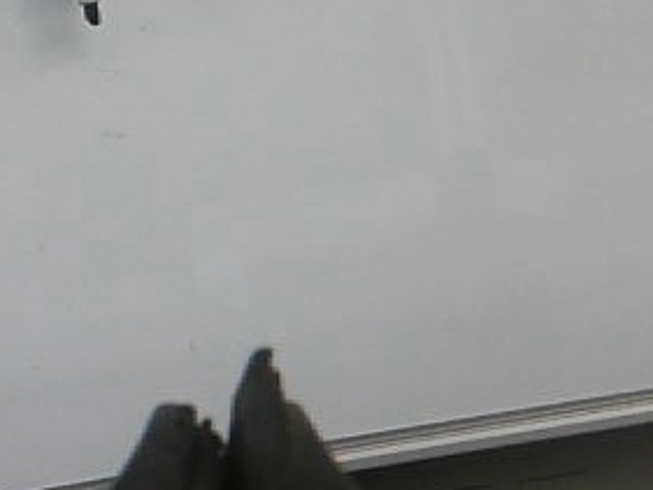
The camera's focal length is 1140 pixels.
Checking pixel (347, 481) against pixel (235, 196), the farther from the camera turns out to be pixel (235, 196).
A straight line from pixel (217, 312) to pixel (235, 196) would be 5.1 centimeters long.
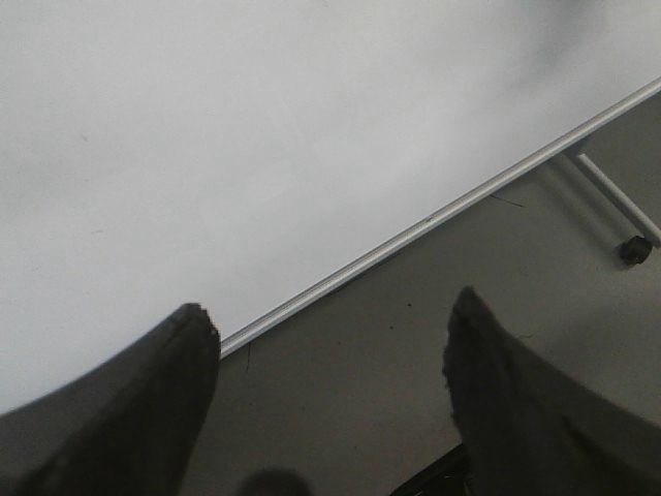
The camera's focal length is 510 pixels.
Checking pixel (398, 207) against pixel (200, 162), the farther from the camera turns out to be pixel (398, 207).
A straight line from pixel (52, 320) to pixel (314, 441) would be 78.7 centimeters long.
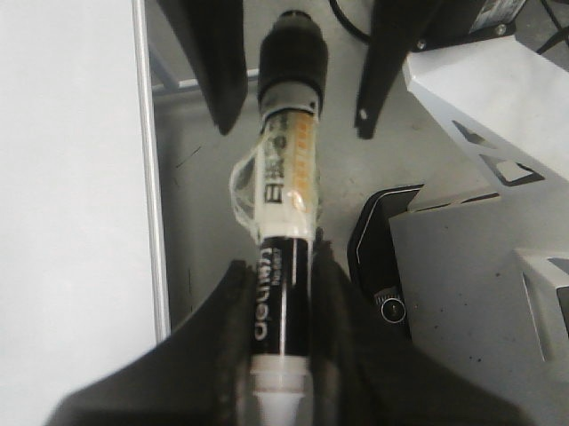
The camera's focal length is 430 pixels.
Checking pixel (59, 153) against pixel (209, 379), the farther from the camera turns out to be pixel (59, 153).
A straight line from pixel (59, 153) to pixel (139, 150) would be 9.0 centimeters long.
